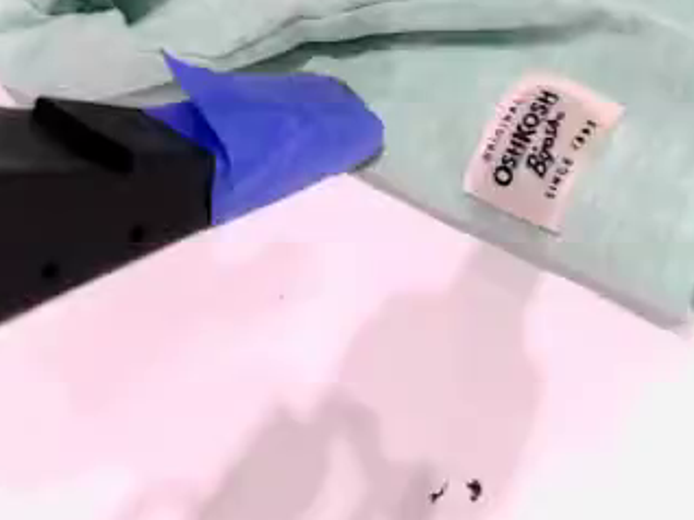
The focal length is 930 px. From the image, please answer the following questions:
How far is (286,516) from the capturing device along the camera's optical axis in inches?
6.58

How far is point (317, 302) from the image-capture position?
165mm

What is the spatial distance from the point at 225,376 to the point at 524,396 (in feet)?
0.189

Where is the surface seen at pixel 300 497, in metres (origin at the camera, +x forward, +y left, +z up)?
(0.166, 0.007, -0.043)

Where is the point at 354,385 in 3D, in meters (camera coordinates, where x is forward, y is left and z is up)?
(0.160, -0.002, -0.022)

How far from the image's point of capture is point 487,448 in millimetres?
146

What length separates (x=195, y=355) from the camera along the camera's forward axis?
17.9 cm

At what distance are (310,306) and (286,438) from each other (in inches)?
0.95

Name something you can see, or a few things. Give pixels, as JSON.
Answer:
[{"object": "label", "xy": [542, 151]}]

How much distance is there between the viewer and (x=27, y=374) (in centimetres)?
20.4

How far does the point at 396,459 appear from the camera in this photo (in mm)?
156

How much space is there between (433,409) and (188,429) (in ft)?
0.166

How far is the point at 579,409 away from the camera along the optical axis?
13.8 cm

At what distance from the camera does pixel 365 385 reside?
15.9 centimetres
